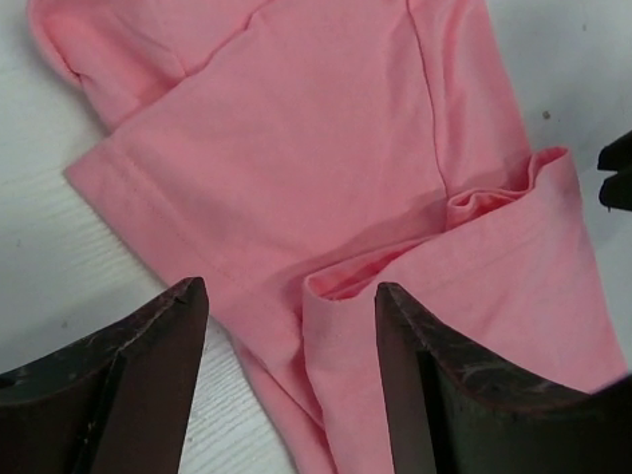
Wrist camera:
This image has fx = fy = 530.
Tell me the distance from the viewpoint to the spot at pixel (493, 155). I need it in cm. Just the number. 28.5
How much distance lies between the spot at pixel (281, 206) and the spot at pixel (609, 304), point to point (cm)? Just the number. 24.1
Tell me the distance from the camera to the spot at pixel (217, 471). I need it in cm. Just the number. 22.0
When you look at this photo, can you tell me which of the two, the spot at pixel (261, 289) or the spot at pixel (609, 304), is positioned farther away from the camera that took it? spot at pixel (609, 304)
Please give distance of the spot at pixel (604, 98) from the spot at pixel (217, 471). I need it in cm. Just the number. 32.6
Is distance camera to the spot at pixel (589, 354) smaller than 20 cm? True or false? false
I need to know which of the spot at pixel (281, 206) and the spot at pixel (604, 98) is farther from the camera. spot at pixel (604, 98)
